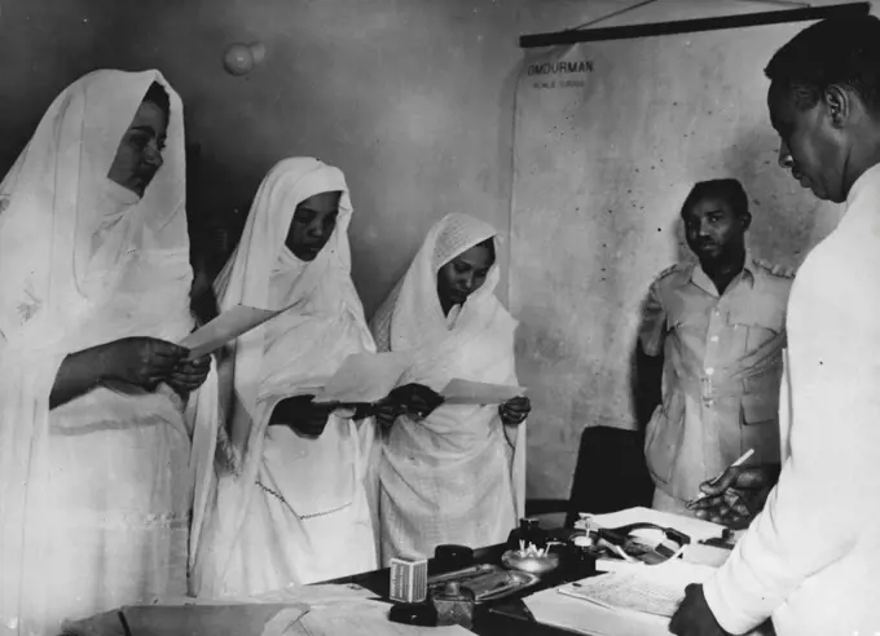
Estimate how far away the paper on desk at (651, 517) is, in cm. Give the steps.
Opposite edges: (581, 513), (721, 532)
Physical size ≈ 36.1 cm
Size in the image = √((721 - 581)² + (532 - 513)²) = 141 px
Focal length ≈ 890 px
Depth = focal length · physical size / size in the image = 890 · 36.1 / 141 = 227.9 cm
